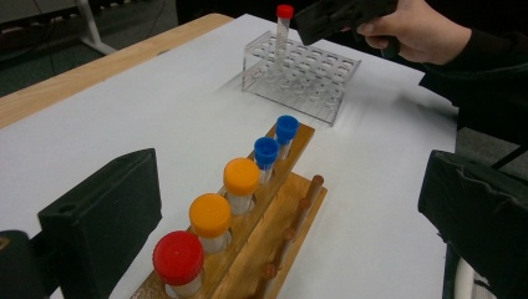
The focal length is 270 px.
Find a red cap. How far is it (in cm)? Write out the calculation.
Pixel: (178, 251)
Edge pixels: (153, 257), (203, 257)
Apparent span = 203 − 153 = 50 px
Actual span ≈ 2.1 cm
Distance = focal length × actual span / apparent span = 270 × 2.1 / 50 = 11.3 cm
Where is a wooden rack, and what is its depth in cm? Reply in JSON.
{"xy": [247, 270], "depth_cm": 22.4}
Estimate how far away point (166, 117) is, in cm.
37.0
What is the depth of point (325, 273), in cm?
24.5
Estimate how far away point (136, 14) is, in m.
2.115
